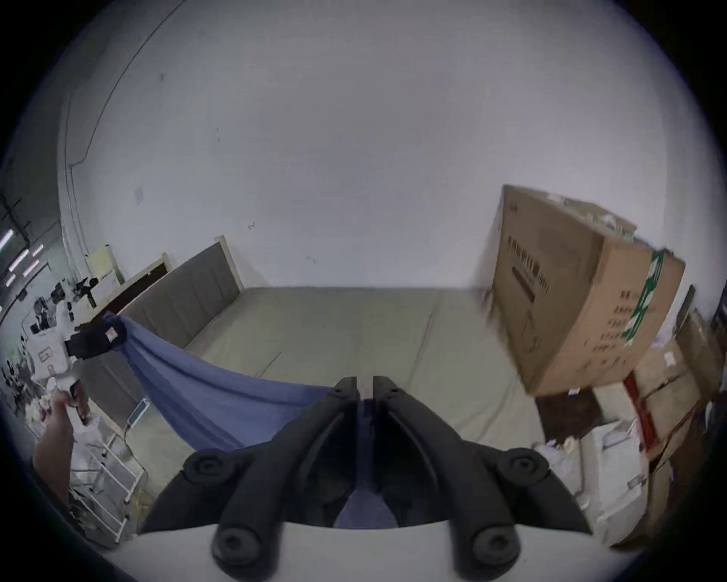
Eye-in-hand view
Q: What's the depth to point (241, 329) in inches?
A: I'd estimate 37 inches.
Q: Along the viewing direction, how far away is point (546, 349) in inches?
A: 17 inches from the camera.
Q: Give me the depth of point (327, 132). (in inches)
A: Point (327, 132) sits about 29 inches away.
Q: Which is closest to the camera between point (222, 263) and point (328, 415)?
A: I'd say point (328, 415).
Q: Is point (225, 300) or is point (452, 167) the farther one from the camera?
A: Probably point (225, 300).
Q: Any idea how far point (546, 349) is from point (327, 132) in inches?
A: Straight line: 43 inches.
